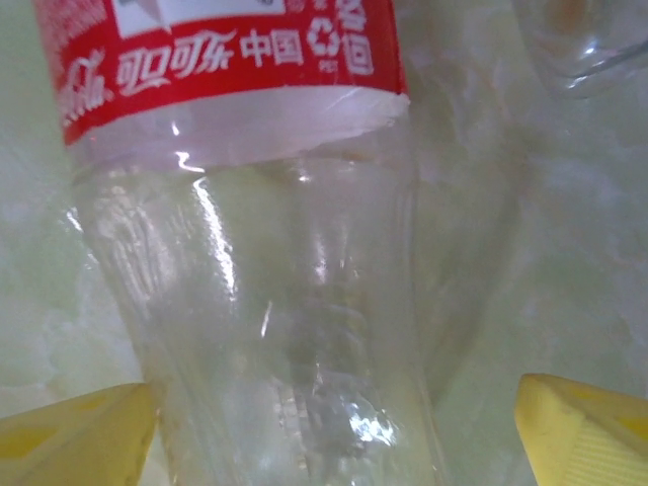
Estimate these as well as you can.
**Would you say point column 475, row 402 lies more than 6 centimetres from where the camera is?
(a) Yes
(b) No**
a

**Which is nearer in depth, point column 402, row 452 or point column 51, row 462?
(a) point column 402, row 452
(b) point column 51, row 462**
b

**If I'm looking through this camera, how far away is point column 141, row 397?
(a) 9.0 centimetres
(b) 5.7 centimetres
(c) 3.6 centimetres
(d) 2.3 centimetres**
a

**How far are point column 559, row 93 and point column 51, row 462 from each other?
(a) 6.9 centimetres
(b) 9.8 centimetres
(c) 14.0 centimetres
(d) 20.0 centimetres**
c

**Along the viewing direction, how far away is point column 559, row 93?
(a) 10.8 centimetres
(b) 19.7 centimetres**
a

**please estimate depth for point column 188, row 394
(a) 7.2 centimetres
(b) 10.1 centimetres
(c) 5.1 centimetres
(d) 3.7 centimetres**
b

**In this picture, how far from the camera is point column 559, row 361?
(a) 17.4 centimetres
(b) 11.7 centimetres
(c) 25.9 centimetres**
b

